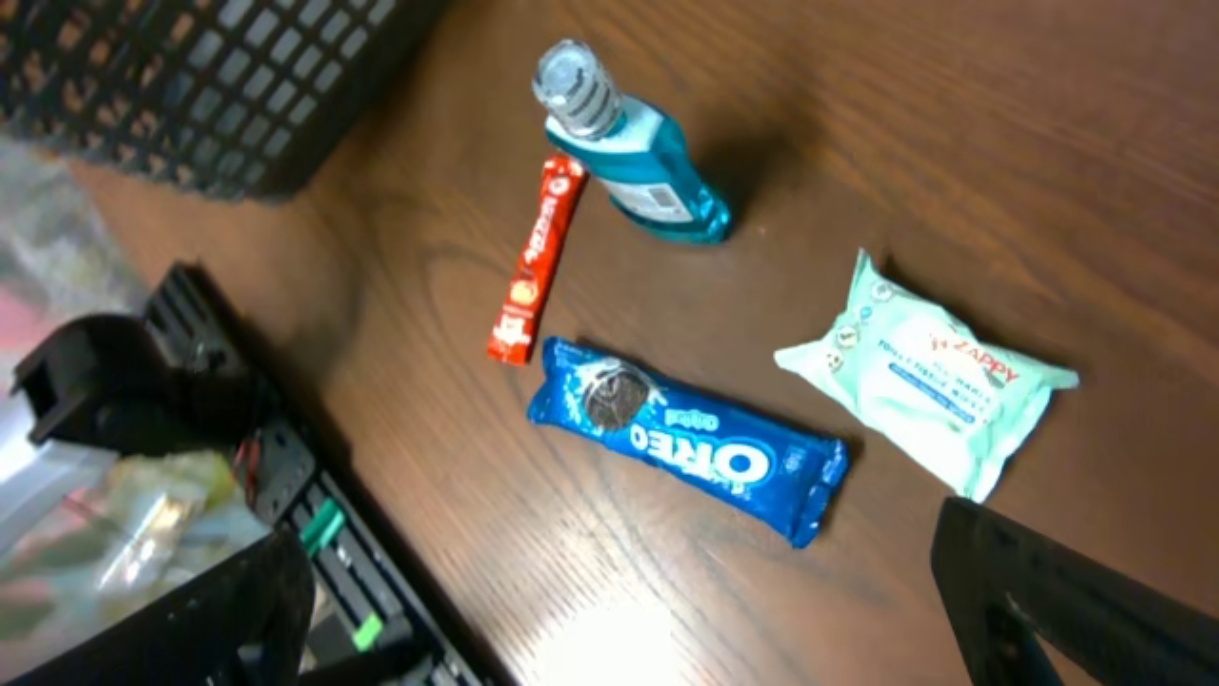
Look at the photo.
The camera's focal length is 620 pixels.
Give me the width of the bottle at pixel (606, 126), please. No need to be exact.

5 cm

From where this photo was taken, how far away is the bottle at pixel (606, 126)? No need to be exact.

28 cm

